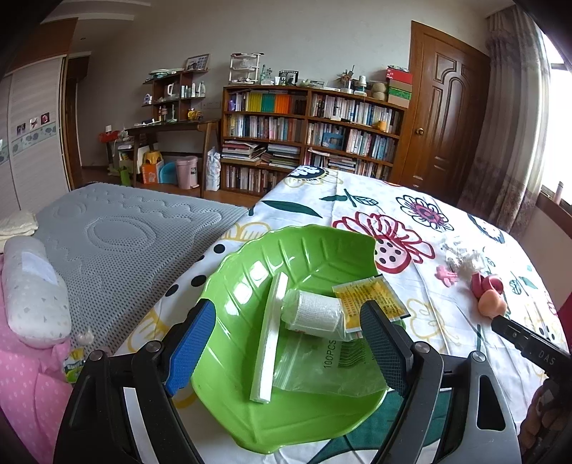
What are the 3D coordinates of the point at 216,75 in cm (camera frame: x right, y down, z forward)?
(-72.9, -173.0, 170.4)

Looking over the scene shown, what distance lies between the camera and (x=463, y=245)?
297 mm

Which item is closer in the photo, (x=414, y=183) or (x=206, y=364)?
(x=206, y=364)

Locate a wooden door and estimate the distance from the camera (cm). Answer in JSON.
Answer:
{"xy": [447, 107], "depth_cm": 132.7}

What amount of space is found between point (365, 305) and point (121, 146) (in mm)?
3184

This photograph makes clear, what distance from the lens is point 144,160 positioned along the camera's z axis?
2172mm

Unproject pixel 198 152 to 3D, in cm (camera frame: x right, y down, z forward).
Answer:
(-98.9, -100.5, 216.9)

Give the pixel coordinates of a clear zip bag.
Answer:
(322, 364)

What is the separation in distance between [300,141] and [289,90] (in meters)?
0.488

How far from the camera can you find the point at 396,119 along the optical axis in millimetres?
1456

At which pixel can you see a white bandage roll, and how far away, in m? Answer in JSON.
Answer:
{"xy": [313, 314], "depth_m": 0.171}

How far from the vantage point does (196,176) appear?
2151 millimetres

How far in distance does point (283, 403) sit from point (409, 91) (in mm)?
2028

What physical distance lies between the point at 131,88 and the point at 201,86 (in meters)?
1.289

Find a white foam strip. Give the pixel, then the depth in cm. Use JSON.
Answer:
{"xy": [270, 339], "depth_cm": 16.7}

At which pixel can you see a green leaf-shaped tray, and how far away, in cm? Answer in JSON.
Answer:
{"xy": [250, 257], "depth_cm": 22.5}

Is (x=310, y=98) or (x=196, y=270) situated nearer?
(x=196, y=270)

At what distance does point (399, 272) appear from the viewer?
27.7 centimetres

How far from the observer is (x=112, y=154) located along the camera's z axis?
222.8 cm

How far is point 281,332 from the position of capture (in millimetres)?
189

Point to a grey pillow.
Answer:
(32, 293)

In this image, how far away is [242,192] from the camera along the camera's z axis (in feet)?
7.060

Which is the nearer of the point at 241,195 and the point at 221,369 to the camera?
the point at 221,369
